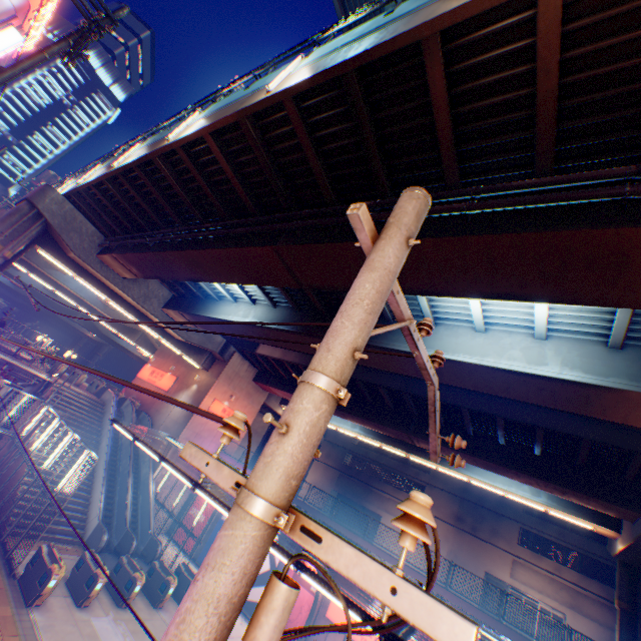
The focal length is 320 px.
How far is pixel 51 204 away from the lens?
18562 millimetres

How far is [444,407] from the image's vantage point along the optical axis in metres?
19.3

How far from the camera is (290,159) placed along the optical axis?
9.41 metres

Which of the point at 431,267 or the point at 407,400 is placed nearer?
the point at 431,267

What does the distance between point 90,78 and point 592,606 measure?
420 feet

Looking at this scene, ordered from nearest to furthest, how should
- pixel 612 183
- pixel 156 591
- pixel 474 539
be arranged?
pixel 612 183, pixel 156 591, pixel 474 539

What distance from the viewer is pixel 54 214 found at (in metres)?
18.7

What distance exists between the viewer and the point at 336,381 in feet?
4.77

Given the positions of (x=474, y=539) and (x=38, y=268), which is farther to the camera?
(x=474, y=539)

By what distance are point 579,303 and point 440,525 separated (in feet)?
122

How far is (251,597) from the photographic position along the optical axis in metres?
20.2

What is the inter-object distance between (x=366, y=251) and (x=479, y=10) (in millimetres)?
5885

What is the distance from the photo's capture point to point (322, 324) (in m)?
3.52

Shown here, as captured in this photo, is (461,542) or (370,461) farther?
(370,461)

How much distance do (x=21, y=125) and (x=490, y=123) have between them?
103 metres

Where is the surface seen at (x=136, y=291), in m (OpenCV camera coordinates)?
(-12.99, -2.02, 22.66)

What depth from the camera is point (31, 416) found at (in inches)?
814

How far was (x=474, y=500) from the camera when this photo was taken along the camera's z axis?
116 ft

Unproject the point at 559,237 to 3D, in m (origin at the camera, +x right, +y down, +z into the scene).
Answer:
(4.43, -1.53, 5.95)

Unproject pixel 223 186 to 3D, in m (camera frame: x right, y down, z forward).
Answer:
(-3.60, -4.98, 11.95)

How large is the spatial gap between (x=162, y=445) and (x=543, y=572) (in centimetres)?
3617

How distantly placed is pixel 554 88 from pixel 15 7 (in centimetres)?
5190

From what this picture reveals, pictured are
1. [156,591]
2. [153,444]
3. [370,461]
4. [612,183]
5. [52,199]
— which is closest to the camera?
[612,183]
